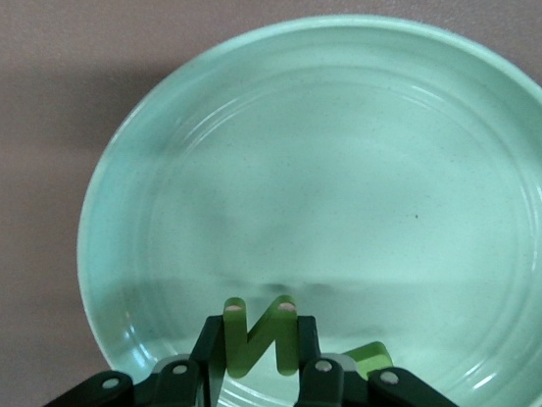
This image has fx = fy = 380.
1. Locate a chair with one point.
I can't spot any chair.
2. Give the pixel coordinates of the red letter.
This photo doesn't show any red letter.
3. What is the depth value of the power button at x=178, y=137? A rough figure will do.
This image doesn't seem to have a power button in it.
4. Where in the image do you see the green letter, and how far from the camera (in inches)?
x=259, y=337, 6 in
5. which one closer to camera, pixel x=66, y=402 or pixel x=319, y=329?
Pixel x=66, y=402
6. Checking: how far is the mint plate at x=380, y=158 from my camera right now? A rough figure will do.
About 6 in
